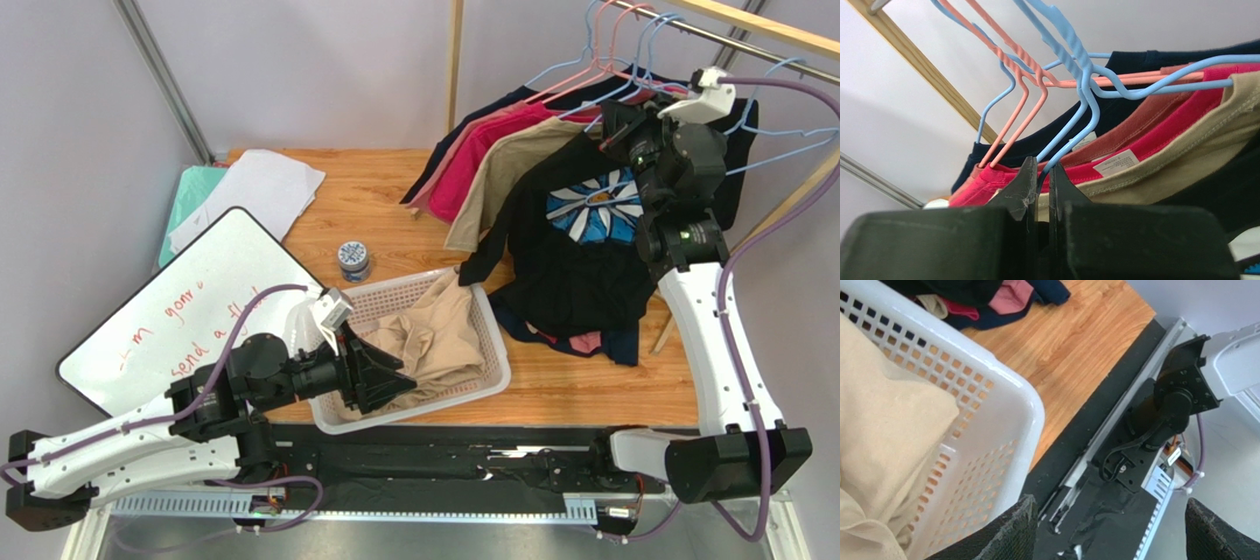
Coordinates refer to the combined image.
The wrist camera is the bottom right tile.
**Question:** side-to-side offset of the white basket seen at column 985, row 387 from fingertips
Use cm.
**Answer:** Left: 11.2 cm.

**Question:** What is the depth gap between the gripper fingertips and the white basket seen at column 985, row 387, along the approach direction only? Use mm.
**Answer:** Around 194 mm.

